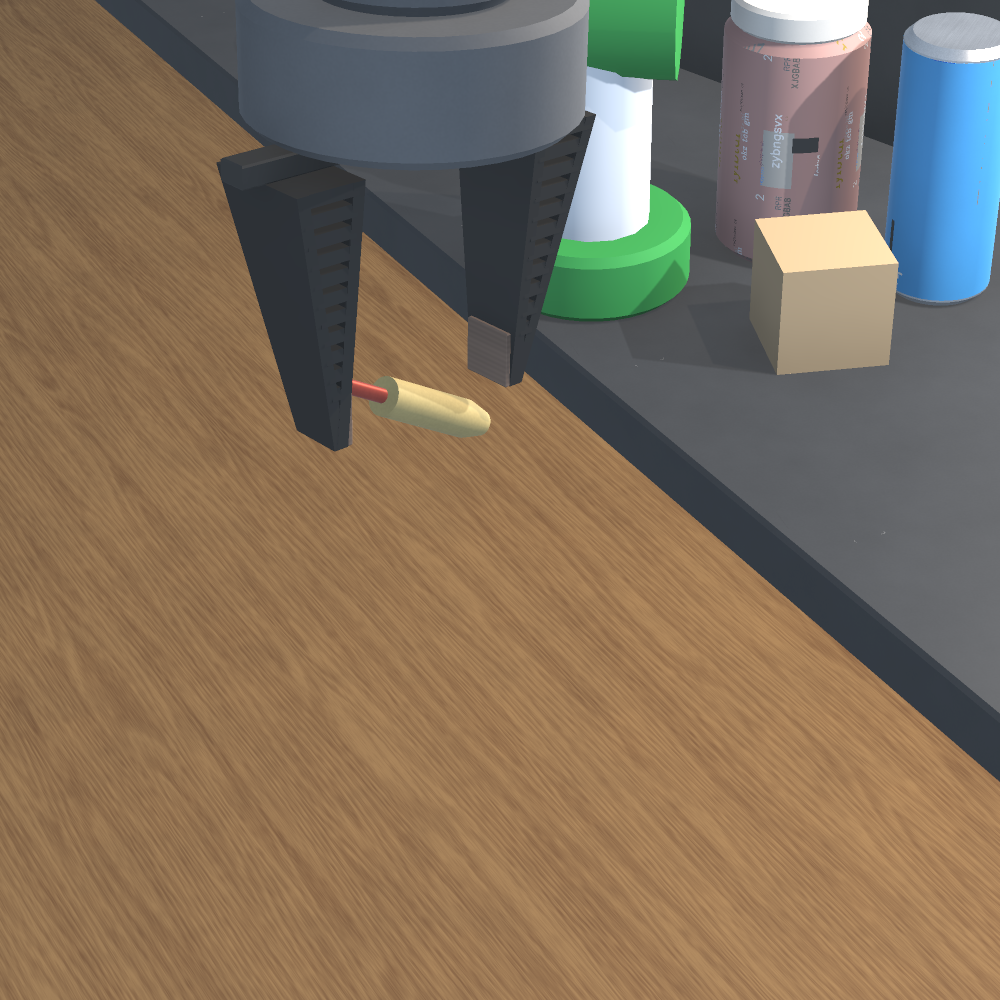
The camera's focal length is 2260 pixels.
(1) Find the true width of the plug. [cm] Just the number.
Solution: 1.0
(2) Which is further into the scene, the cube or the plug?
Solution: cube
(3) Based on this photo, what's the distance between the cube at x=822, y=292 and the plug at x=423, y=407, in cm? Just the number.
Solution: 48.8
